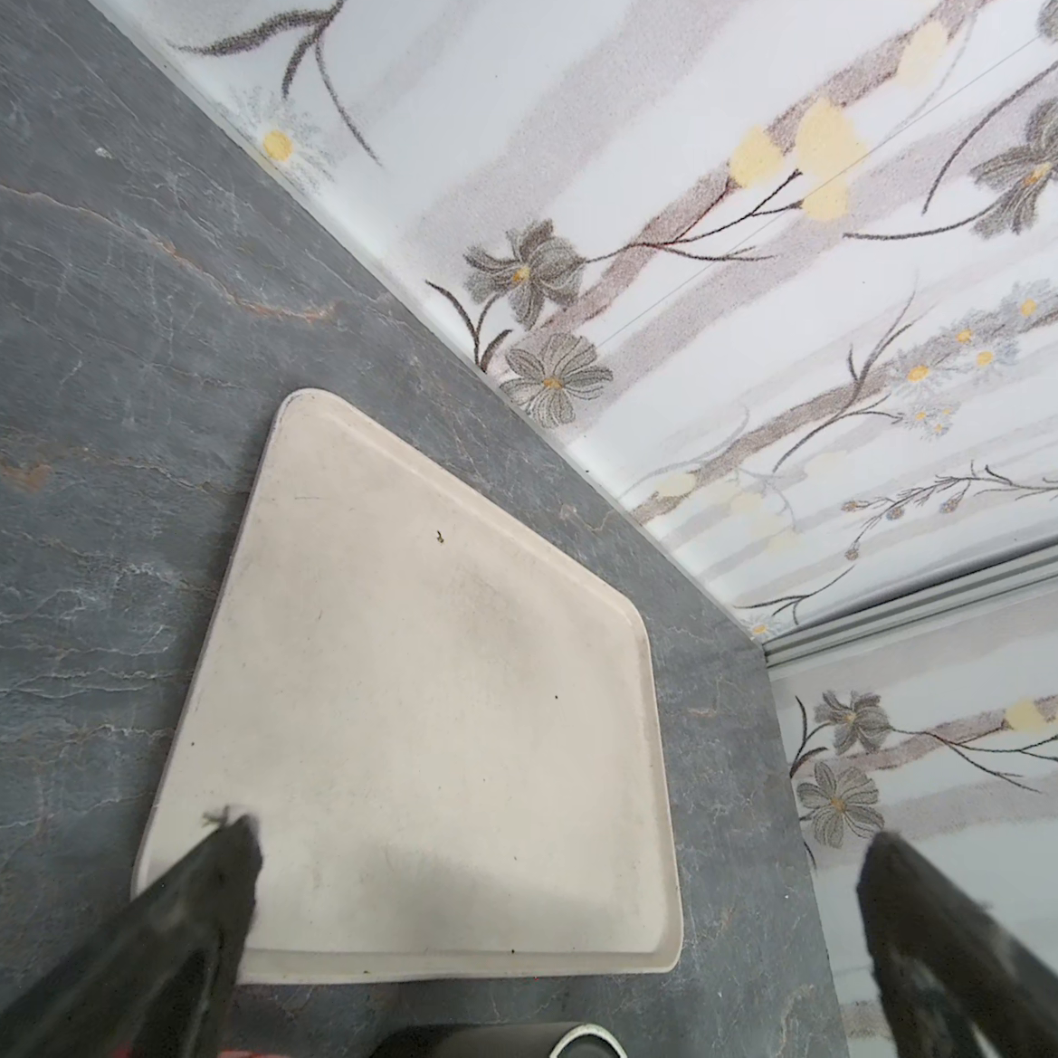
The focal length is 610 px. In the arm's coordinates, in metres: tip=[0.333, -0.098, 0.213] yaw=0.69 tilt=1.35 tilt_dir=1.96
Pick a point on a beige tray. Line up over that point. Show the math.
Beige tray: pixel (419, 712)
Going straight down, the gripper lands at: (40, 966)
Gap right in the image ≈ 0.124 m
Gap up in the image ≈ 0.117 m
Image right, in the arm's axes = (cos(yaw), sin(yaw)) = (cos(0.69), sin(0.69)) = (0.771, 0.637)
Image up, in the arm's axes = (-sin(yaw), cos(yaw)) = (-0.637, 0.771)
Move = gap right × image right + gap up × image up = 0.124 × (0.771, 0.637) + 0.117 × (-0.637, 0.771) = (0.021, 0.169) m
Goal = tip + move = (0.333, -0.098) + (0.021, 0.169) = (0.354, 0.071) m
Length of the move = √(0.021² + 0.169²) = 0.170 m
Lined up already (within 0.02 m)? 0.170 ≥ 0.02, so no
